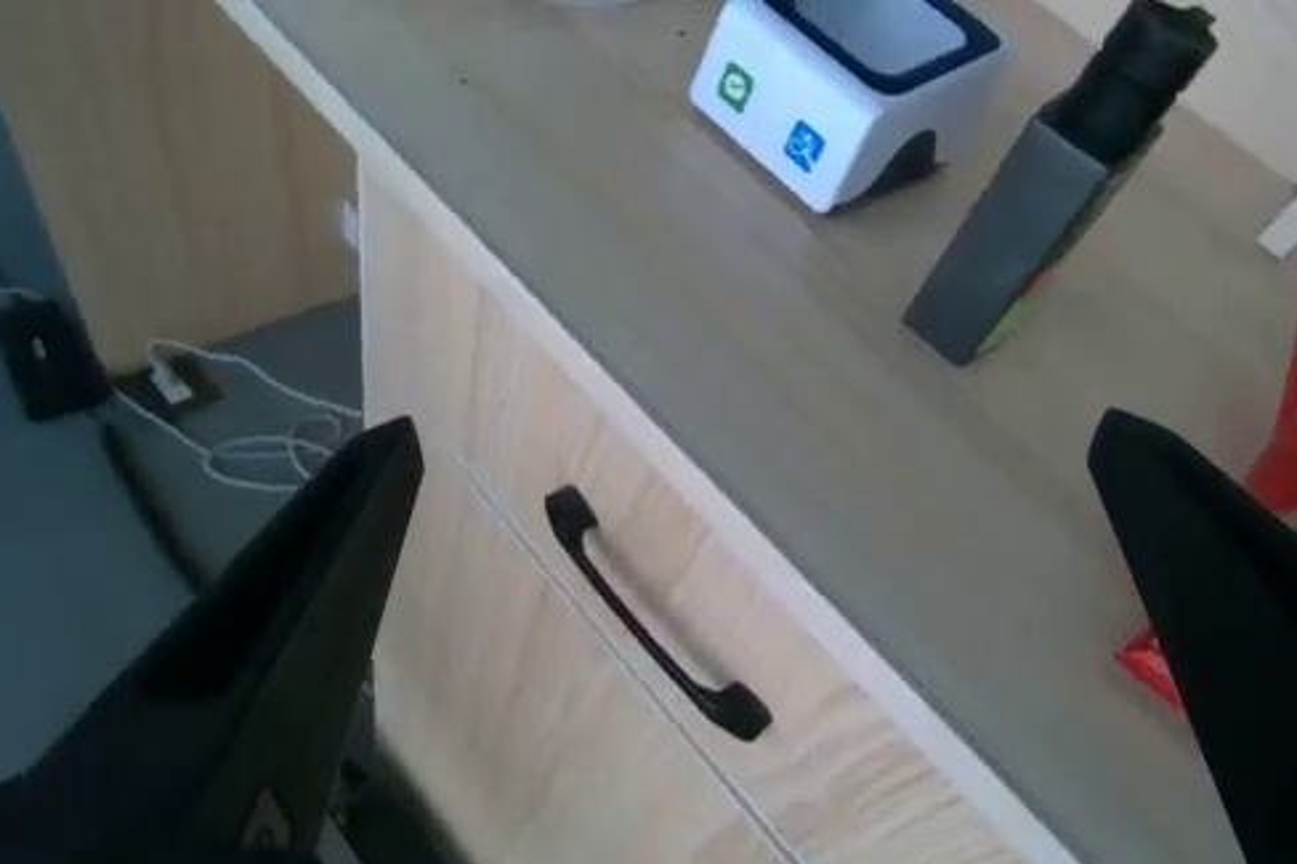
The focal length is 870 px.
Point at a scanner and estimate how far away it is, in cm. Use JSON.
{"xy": [849, 78], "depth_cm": 36.2}
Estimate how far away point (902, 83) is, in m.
0.366
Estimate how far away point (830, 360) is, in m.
0.347
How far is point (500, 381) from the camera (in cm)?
37.7
